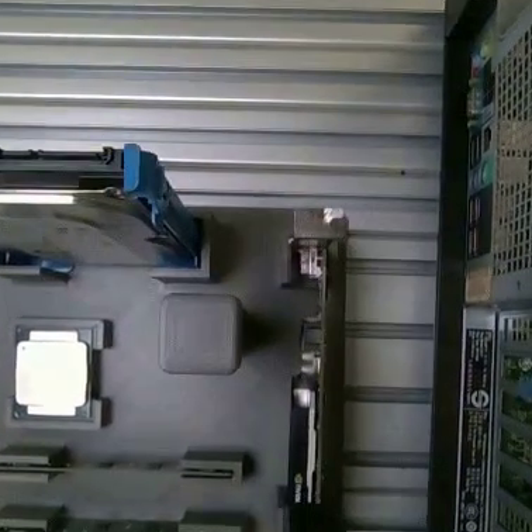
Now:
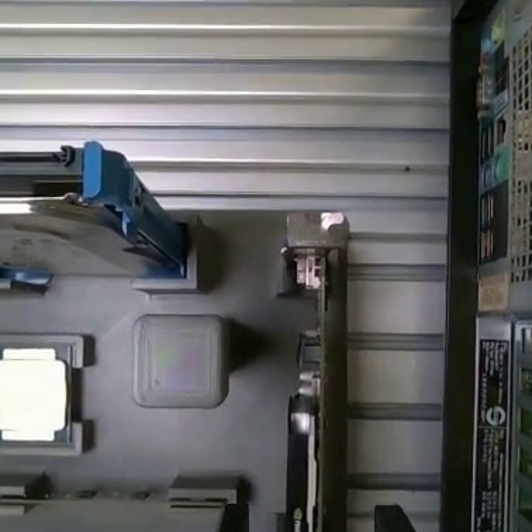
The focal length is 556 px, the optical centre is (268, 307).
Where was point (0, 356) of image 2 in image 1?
[27, 338]
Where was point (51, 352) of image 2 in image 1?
[74, 334]
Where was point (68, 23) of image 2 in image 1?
[93, 33]
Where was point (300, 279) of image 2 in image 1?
[303, 269]
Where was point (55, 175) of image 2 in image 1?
[98, 171]
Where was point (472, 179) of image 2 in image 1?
[462, 182]
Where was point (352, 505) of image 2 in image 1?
[348, 481]
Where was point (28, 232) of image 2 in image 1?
[67, 222]
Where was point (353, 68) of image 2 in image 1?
[355, 79]
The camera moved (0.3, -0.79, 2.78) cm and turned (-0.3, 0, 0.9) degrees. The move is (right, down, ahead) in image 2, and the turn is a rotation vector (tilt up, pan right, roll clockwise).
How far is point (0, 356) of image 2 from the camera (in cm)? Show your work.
In image 1: (27, 338)
Lens distortion: small
With the camera's turn undone = (27, 338) rotated by (0.3, 0, -0.9) degrees = (28, 339)
Disparity in x = 28 - 0 = 28 px
Pixels from centre = 28 - 268 = -240 px
Depth = (focal length * move right - pixels from centre * move ahead) / disparity = (556 * 0.3 - (-240) * 2.78) / 28 = (166.8 - (-667.2)) / 28 = 834 / 28 = 29.8 cm
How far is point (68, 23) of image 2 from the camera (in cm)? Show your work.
In image 1: (93, 33)
Lens distortion: small
With the camera's turn undone = (93, 33) rotated by (0.3, 0, -0.9) degrees = (88, 32)
Disparity in x = 88 - 68 = 20 px
Pixels from centre = 88 - 268 = -180 px
Depth = (focal length * move right - pixels from centre * move ahead) / disparity = (556 * 0.3 - (-180) * 2.78) / 20 = (166.8 - (-500.4)) / 20 = 667.2 / 20 = 33.4 cm
